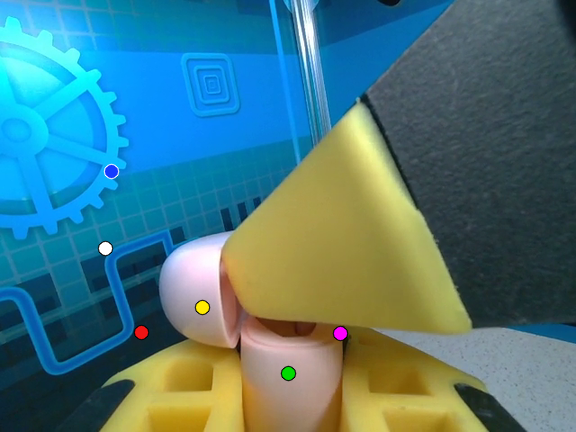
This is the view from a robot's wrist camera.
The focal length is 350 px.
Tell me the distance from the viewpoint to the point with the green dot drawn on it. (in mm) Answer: 63 millimetres
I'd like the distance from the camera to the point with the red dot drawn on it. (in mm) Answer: 590 millimetres
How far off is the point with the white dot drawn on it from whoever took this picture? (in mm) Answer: 547 millimetres
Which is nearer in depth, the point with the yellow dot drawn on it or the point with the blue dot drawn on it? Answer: the point with the yellow dot drawn on it
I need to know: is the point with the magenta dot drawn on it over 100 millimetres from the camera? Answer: no
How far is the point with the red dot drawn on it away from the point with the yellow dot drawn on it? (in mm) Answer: 600 millimetres
